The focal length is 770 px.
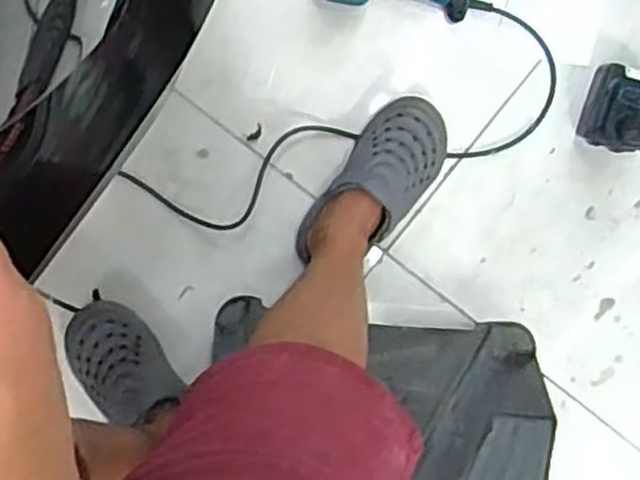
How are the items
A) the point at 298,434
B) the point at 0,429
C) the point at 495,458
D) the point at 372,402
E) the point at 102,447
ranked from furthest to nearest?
the point at 495,458
the point at 102,447
the point at 372,402
the point at 298,434
the point at 0,429

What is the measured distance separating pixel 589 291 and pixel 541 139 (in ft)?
0.761

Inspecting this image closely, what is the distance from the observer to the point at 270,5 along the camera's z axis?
1027mm

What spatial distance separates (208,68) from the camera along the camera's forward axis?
1.045m

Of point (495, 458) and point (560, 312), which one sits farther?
point (560, 312)

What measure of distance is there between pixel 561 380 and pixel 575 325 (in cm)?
8.2

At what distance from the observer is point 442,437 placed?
32.56 inches

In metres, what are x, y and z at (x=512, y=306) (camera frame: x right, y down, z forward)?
(0.277, 0.095, 1.111)

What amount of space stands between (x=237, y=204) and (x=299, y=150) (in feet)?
0.369

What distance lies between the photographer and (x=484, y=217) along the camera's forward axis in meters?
1.086

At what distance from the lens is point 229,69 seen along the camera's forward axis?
104.4cm

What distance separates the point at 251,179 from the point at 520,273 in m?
0.406

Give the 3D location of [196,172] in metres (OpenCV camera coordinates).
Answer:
(-0.167, -0.092, 1.059)

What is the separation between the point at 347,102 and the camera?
3.465 feet

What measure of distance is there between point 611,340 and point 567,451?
17.3cm

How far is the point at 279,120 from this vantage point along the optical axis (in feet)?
3.448

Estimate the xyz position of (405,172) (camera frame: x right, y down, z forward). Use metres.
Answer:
(0.112, -0.089, 1.007)

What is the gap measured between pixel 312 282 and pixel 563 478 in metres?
0.563

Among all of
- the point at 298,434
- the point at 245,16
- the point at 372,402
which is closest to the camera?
the point at 298,434

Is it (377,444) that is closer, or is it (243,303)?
(377,444)

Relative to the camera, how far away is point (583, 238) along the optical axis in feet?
3.604

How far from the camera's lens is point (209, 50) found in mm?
1040

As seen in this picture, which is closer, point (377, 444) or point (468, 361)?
point (377, 444)
